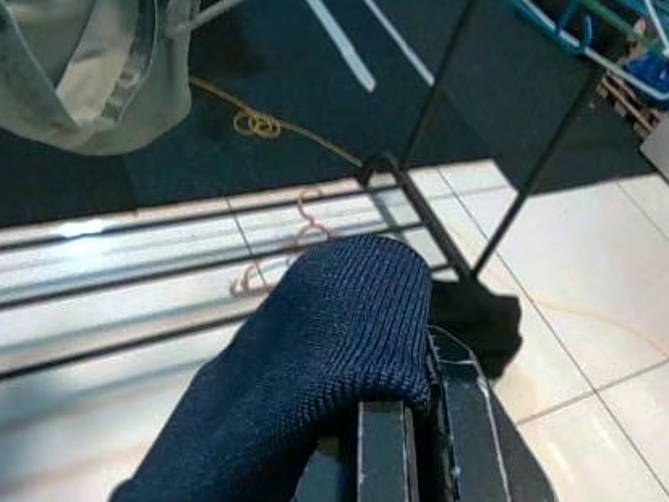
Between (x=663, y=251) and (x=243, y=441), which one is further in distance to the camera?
(x=663, y=251)

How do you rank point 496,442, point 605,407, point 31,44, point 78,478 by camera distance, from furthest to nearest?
point 605,407 > point 78,478 > point 31,44 > point 496,442

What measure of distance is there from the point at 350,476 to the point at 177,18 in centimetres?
53.0

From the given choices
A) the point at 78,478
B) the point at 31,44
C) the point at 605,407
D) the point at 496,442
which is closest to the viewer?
the point at 496,442

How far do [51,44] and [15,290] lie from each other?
65.2cm

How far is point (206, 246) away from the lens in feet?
3.858

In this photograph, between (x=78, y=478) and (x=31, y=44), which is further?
(x=78, y=478)

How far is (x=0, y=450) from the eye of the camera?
2.907ft

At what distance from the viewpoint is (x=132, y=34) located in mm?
525

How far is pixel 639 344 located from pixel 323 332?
1.402 metres

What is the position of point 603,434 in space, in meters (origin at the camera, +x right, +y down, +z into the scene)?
(0.488, 0.333, 1.170)

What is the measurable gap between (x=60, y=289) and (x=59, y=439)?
0.804 feet

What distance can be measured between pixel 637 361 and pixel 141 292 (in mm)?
963

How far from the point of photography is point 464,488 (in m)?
0.070

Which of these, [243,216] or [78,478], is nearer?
[78,478]

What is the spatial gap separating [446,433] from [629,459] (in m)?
1.243

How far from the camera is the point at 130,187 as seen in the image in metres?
1.198

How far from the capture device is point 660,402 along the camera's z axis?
49.22 inches

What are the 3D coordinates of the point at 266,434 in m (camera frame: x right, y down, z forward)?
(-0.009, 0.024, 0.087)

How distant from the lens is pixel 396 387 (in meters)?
0.081

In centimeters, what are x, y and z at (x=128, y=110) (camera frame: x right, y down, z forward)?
(-17.0, -11.7, 55.2)

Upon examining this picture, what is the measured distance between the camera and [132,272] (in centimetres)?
110.4

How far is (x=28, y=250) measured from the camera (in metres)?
1.080
